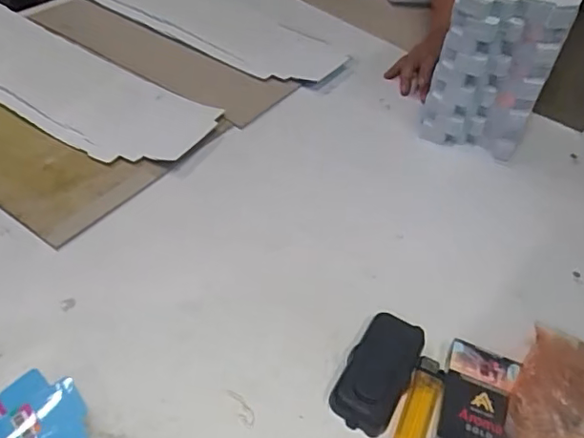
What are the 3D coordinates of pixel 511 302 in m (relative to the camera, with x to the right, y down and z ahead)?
(0.221, 0.084, 0.567)

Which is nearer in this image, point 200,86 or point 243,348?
point 243,348

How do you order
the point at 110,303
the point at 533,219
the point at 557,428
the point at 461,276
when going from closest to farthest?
the point at 557,428
the point at 110,303
the point at 461,276
the point at 533,219

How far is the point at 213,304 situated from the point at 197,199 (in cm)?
13.5

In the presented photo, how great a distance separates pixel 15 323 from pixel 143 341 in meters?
0.111

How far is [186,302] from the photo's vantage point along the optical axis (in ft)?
1.708

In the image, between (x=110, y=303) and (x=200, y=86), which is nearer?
(x=110, y=303)

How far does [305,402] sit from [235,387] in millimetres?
60

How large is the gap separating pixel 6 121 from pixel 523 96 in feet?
2.057

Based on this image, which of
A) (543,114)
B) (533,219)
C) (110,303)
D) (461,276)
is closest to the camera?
(110,303)

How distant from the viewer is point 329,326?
0.505 meters

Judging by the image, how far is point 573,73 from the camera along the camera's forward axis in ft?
2.401

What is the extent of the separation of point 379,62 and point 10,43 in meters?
0.556

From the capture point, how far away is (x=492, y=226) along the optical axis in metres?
0.620

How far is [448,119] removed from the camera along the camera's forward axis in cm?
71.0

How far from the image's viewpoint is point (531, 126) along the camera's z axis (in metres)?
0.759

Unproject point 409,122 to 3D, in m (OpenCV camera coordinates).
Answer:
(0.163, -0.134, 0.755)

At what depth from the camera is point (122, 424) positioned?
0.425 m

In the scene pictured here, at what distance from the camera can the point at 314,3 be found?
3.315 feet

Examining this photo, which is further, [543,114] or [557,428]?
[543,114]

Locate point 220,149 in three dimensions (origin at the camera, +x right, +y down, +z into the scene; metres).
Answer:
(-0.090, -0.088, 0.674)

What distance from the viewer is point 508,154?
706 millimetres

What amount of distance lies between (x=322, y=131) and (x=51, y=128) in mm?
349
